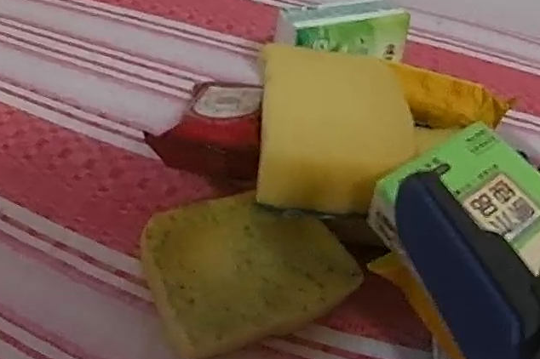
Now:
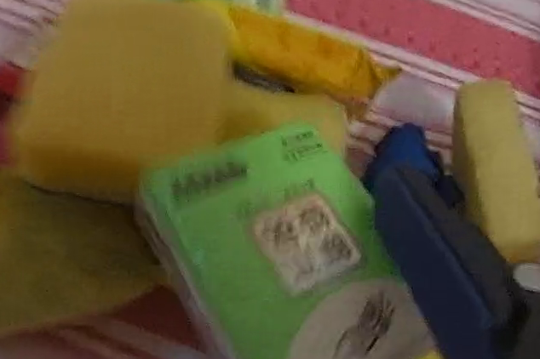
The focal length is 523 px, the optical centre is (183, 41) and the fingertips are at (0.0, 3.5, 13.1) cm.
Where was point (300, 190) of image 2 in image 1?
[489, 172]
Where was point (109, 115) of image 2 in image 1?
[332, 138]
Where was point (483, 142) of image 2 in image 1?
out of view
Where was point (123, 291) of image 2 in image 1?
[338, 289]
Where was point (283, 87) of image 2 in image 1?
[422, 124]
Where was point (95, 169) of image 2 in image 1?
[333, 181]
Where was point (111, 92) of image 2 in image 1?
[328, 122]
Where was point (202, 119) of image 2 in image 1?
[404, 136]
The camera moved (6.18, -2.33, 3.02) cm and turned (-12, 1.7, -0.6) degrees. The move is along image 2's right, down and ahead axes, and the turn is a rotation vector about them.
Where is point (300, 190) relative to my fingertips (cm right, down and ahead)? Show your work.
Same point in image 1: (489, 172)
Lens distortion: too large to triangulate
Depth by eye: about 12.6 cm
Right of the camera = (x - centre x) * depth / focal length = (300 - 183) * 12.6 / 523 = 2.8 cm
Down from the camera = (y - centre y) * depth / focal length = (190 - 41) * 12.6 / 523 = 3.6 cm
From the fingertips = (right, down, depth) - fingertips = (2.8, 3.6, 12.6) - (0.0, 3.5, 13.1) = (2.8, 0.1, -0.5) cm
Would the fingertips close on that exact spot? maybe
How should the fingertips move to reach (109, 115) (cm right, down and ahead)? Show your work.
Same point in image 1: (332, 138)
Lens distortion: small
Corrected for the turn = (332, 138) rotated by (12, -1.7, 0.6) degrees = (313, 28)
Disparity in x = 313 - 109 = 204 px
Pixels from centre = 313 - 183 = 130 px
Depth = (focal length * move right - pixels from centre * move ahead) / disparity = (523 * 6.18 - 130 * 3.02) / 204 = (3232.14 - 392.6) / 204 = 2839.54 / 204 = 13.9 cm
Right of the camera = (x - centre x) * depth / focal length = (109 - 183) * 13.9 / 523 = -2.0 cm
Down from the camera = (y - centre y) * depth / focal length = (115 - 41) * 13.9 / 523 = 2.0 cm
From the fingertips = (right, down, depth) - fingertips = (-2.0, 2.0, 13.9) - (0.0, 3.5, 13.1) = (-2.0, -1.5, 0.8) cm
Would the fingertips close on that exact spot? maybe
